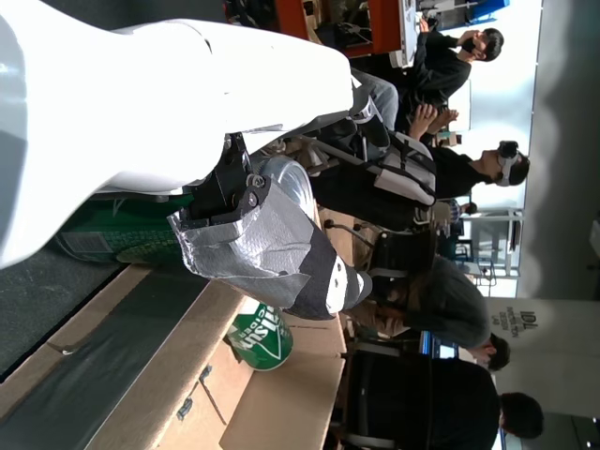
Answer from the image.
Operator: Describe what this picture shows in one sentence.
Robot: A sideways view from a robot arm shows a gripper wrapped in grey tape near cans and an open cardboard box, with several people in a room behind it.
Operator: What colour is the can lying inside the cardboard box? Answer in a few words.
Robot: Green with white lettering
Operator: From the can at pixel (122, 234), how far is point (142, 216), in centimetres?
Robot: Approximately 1.7 centimetres.
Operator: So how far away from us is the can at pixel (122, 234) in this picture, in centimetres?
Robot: Approximately 19.7 centimetres.
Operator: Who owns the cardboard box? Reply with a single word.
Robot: Unknown
